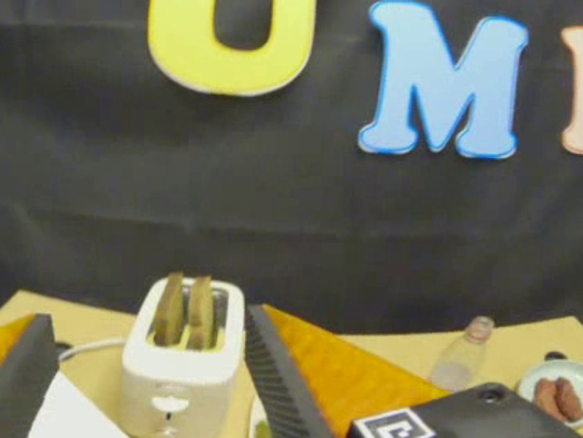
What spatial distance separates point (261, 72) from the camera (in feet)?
1.869

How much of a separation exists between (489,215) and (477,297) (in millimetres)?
181

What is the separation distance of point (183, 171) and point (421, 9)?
445 mm

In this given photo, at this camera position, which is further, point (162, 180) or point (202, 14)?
point (162, 180)

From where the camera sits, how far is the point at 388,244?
0.721 metres

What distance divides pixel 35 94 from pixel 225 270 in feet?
1.409

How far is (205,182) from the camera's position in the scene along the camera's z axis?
2.071 ft

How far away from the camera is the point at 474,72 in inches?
24.22

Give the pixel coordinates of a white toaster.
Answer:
(179,362)

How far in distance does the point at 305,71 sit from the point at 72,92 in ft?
1.102

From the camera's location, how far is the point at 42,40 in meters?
0.504

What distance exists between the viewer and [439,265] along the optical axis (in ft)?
2.464

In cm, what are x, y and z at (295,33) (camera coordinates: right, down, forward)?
(1.7, -27.8, 55.4)

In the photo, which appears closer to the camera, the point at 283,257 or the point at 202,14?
the point at 202,14

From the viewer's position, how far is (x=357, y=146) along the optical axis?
64.0 centimetres

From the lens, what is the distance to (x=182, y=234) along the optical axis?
66.6 cm

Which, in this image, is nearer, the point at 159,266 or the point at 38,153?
the point at 38,153

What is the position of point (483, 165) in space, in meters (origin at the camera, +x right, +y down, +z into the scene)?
(0.326, -0.079, 0.688)
